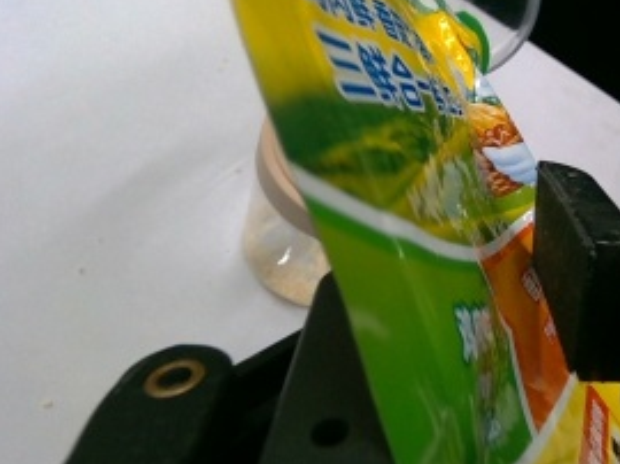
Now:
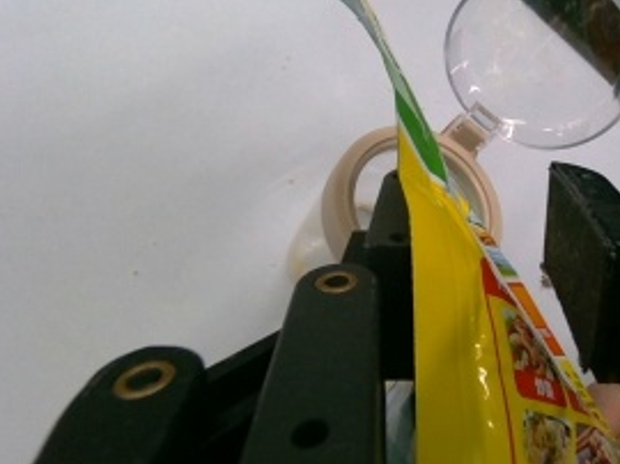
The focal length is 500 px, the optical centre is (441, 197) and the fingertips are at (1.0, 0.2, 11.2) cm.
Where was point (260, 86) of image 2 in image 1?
[200, 87]
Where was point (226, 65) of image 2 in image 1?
[163, 71]
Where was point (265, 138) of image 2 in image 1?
[209, 134]
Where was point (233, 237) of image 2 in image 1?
[183, 227]
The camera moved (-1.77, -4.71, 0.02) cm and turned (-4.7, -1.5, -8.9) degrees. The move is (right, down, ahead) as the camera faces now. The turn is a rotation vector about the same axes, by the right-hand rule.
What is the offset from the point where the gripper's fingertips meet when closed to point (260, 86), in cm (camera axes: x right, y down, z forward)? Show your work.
Match in image 1: (200, 87)
Lens distortion: small
Without the rotation = (200, 87) rotated by (4.7, 1.5, 8.9) degrees = (233, 9)
Shift in y = 9 - 86 = -77 px
Pixels from centre = 9 - 197 = -188 px
Depth = (focal length × move down - pixels from centre × move ahead) / shift = (500 × (-4.71) - (-188) × 0.02) / (-77) = (-2355 - (-3.76)) / (-77) = -2351.24 / (-77) = 30.5 cm
Right of the camera = (x - centre x) × depth / focal length = (260 - 441) × 30.5 / 500 = -11.0 cm
Down from the camera = (y - centre y) × depth / focal length = (86 - 197) × 30.5 / 500 = -6.8 cm
Offset = (right, down, depth) - fingertips = (-11.0, -6.8, 30.5) - (1.0, 0.2, 11.2) = (-12.0, -7.0, 19.3) cm
Would the fingertips close on that exact spot? no
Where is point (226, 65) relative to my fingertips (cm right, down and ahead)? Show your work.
Match in image 1: (163, 71)
Lens distortion: small
Without the rotation = (163, 71) rotated by (4.7, 1.5, 8.9) degrees = (199, -13)
Shift in y = -13 - 65 = -78 px
Pixels from centre = -13 - 197 = -210 px
Depth = (focal length × move down - pixels from centre × move ahead) / shift = (500 × (-4.71) - (-210) × 0.02) / (-78) = (-2355 - (-4.2)) / (-78) = -2350.8 / (-78) = 30.1 cm
Right of the camera = (x - centre x) × depth / focal length = (226 - 441) × 30.1 / 500 = -12.9 cm
Down from the camera = (y - centre y) × depth / focal length = (65 - 197) × 30.1 / 500 = -7.9 cm
Offset = (right, down, depth) - fingertips = (-12.9, -7.9, 30.1) - (1.0, 0.2, 11.2) = (-13.9, -8.1, 18.9) cm
Would the fingertips close on that exact spot? no
